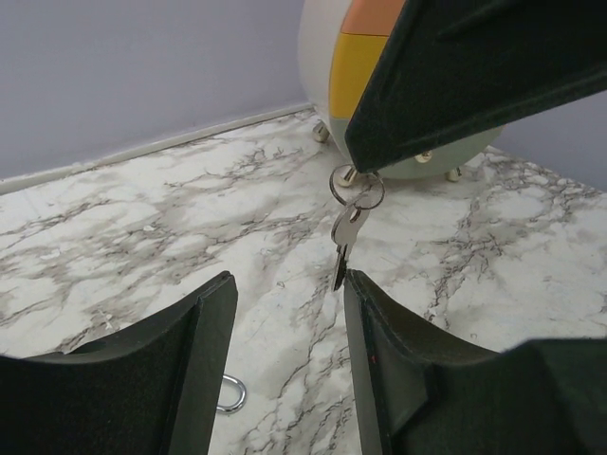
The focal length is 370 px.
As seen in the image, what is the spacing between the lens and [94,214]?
38.3cm

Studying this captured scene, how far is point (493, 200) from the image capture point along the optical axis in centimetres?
46.9

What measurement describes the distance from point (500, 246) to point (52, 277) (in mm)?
432

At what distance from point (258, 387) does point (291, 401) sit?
2.5cm

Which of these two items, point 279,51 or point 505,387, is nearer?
point 505,387

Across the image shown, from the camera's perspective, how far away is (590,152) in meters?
0.526

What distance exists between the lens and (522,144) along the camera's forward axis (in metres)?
0.586

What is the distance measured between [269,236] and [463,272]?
193 millimetres

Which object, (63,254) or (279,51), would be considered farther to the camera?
(279,51)

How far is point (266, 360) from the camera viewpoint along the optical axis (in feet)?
0.884

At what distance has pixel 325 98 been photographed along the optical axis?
1.294 ft

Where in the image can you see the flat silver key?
(346, 230)

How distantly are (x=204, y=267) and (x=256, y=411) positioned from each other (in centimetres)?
14.1

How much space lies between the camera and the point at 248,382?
0.256m

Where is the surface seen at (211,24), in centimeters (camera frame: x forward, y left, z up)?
(50.2, 13.1, 28.4)

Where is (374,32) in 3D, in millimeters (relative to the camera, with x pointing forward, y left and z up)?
(339, -62, 184)

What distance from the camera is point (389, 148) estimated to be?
96mm
